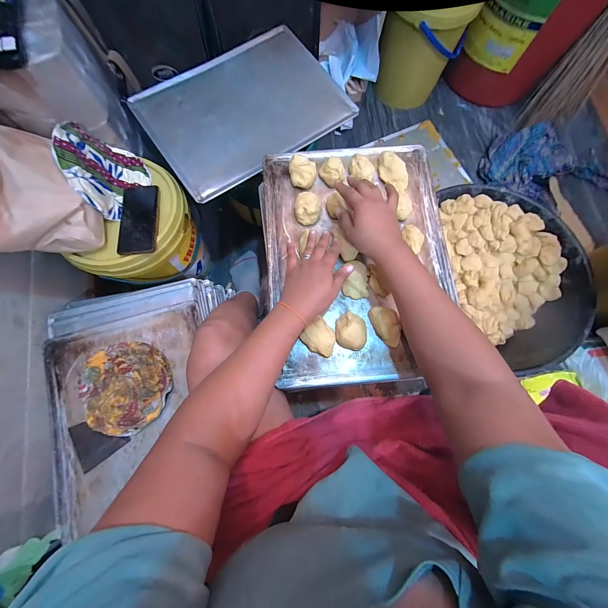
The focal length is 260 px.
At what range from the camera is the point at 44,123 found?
0.501 meters

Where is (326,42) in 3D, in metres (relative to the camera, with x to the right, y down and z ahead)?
(0.086, -1.021, 1.008)

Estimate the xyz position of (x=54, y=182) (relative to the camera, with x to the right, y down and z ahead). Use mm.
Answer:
(-448, -219, 464)

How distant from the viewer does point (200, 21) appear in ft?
2.126

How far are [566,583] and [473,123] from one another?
1387mm

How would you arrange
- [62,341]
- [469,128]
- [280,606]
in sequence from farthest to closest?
[469,128]
[62,341]
[280,606]

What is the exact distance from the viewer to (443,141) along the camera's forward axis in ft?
3.339

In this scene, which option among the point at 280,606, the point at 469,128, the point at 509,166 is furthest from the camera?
the point at 469,128

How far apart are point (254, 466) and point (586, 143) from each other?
164.9cm

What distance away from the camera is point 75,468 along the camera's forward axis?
52.1 cm

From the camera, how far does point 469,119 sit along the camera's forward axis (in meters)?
1.063

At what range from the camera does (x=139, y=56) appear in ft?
2.281

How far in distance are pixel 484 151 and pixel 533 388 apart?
876 millimetres

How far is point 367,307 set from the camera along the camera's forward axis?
0.455 metres

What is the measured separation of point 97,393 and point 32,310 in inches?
9.24

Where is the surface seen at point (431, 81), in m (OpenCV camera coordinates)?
(0.477, -0.835, 0.971)

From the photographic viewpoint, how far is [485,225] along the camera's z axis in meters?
0.791

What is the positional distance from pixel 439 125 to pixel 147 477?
139.9 centimetres

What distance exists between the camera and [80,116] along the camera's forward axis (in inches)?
20.13

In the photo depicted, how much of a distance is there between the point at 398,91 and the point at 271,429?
1.244 metres

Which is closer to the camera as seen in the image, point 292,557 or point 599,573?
point 599,573

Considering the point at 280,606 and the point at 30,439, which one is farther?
the point at 30,439
